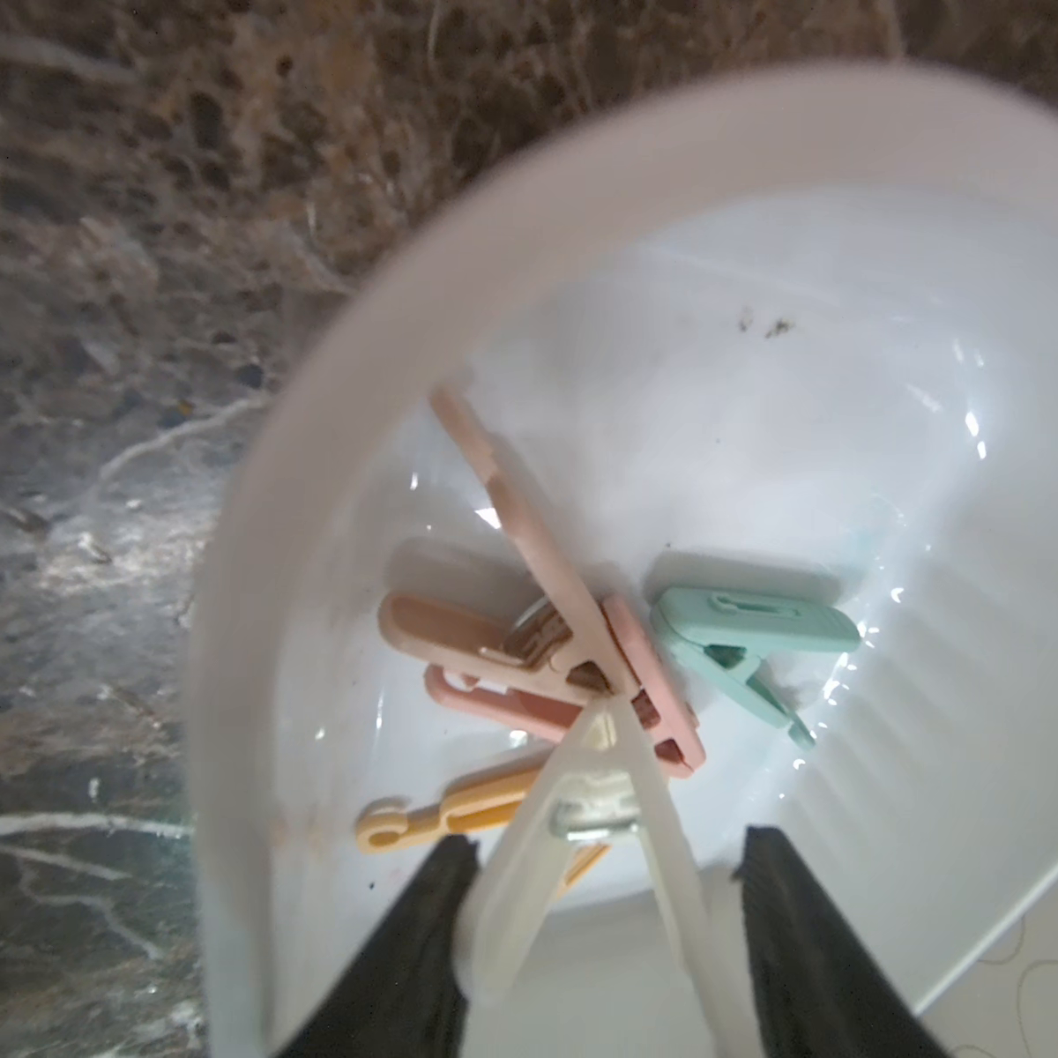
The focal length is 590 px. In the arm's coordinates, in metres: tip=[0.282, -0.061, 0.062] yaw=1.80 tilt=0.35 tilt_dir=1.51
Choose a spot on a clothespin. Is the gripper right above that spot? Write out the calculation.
Clothespin: at (716, 629)
Where the gripper would land: (573, 735)
Offset right in the image ~ 0.037 m
Offset up in the image ~ 0.004 m
Image right, in the arm's axes = (cos(yaw), sin(yaw)) = (cos(1.80), sin(1.80)) = (-0.227, 0.974)
Image up, in the arm's axes = (-sin(yaw), cos(yaw)) = (-0.974, -0.227)
Move = offset right * image right + offset up * image up = 0.037 * (-0.227, 0.974) + 0.004 * (-0.974, -0.227) = (-0.012, 0.035) m
Target = tip + move = (0.282, -0.061) + (-0.012, 0.035) = (0.270, -0.026) m
Distance to move = sqrt((-0.012)**2 + 0.035**2) = 0.037 m
Lined up (within 0.02 m)? 0.037 >= 0.02, so no
